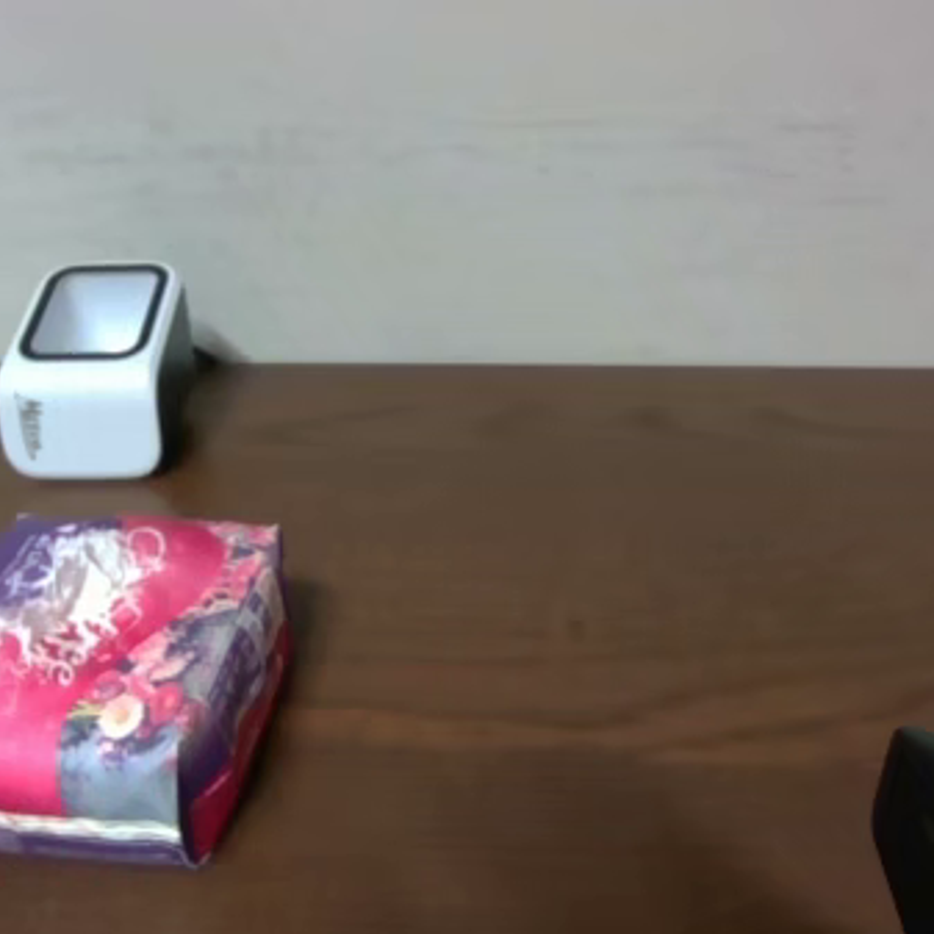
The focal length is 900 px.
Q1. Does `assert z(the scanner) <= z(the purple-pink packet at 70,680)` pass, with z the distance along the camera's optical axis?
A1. no

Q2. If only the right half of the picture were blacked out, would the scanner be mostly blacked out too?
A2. no

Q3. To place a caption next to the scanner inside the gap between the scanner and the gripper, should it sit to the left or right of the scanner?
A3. right

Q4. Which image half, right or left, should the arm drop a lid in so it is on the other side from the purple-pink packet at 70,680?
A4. right

